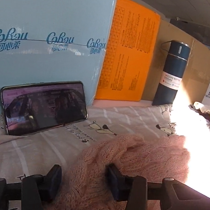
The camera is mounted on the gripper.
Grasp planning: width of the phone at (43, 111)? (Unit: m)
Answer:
About 0.073 meters.
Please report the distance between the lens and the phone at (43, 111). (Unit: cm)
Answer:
About 26.3 centimeters.
